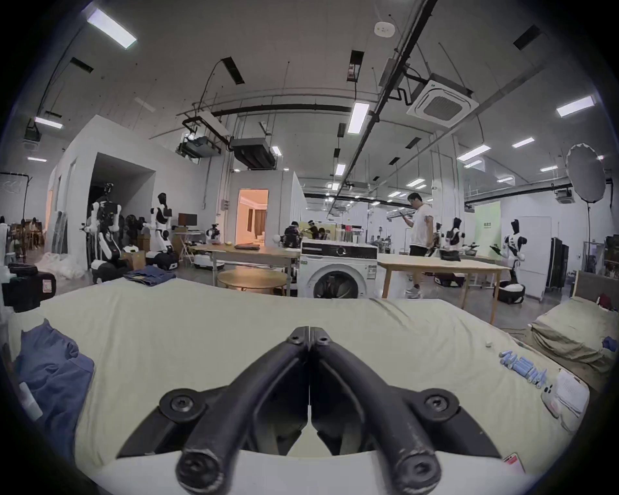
Prompt: Camera-to-point (264,287) range?
1. 0.38 m
2. 2.99 m
3. 0.76 m
4. 1.51 m
Response: 4

Prompt: Camera-to-point (206,259) range?
1. 3.43 m
2. 5.32 m
3. 8.24 m
4. 2.22 m
Response: 1

Prompt: Camera-to-point (248,117) range?
1. 7.93 m
2. 5.34 m
3. 11.78 m
4. 17.49 m
Response: 2

Prompt: Camera-to-point (244,122) range?
1. 5.36 m
2. 11.59 m
3. 25.06 m
Response: 1

Prompt: Camera-to-point (401,260) range?
1. 1.47 m
2. 3.03 m
Response: 1

Prompt: Camera-to-point (271,196) range?
1. 13.07 m
2. 27.73 m
3. 6.16 m
4. 58.86 m
Response: 3

Prompt: I want to know how far point (206,259) is from point (271,196).
1. 3.48 m
2. 2.21 m
3. 5.50 m
Response: 1

Prompt: From point (264,287), how far is point (401,260)?
1. 0.79 m
2. 1.20 m
Response: 2

